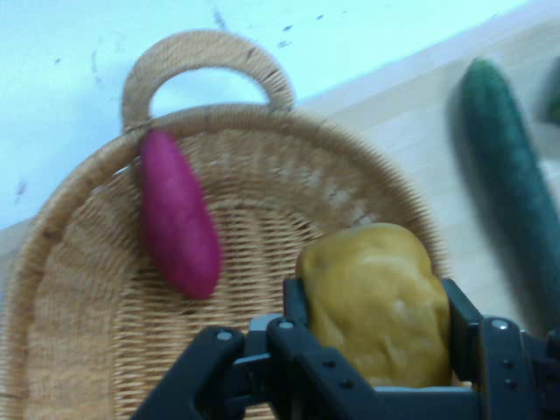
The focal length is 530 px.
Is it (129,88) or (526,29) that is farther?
(526,29)

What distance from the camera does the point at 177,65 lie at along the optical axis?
33.2 centimetres

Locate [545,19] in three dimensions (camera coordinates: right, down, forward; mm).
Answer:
(223, -160, 448)

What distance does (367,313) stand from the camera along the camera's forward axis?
0.506 feet

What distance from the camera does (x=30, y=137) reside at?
43.0cm

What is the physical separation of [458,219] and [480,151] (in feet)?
0.169

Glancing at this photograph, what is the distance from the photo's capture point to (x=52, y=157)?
0.424 metres

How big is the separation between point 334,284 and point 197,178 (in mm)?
210

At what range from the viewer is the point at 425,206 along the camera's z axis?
0.316 meters

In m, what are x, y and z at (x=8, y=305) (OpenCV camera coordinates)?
(-0.157, 0.056, 0.307)

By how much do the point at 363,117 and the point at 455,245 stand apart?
12.2 centimetres

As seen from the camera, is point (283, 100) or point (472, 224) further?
point (472, 224)

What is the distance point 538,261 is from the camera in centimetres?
35.6

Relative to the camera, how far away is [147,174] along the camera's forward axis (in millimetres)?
337

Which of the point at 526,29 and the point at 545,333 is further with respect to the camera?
the point at 526,29

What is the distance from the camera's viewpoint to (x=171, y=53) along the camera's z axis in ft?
1.087

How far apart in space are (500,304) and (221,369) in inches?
12.04

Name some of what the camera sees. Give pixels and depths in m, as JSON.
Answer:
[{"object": "yellow-brown potato", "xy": [376, 298], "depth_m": 0.156}]
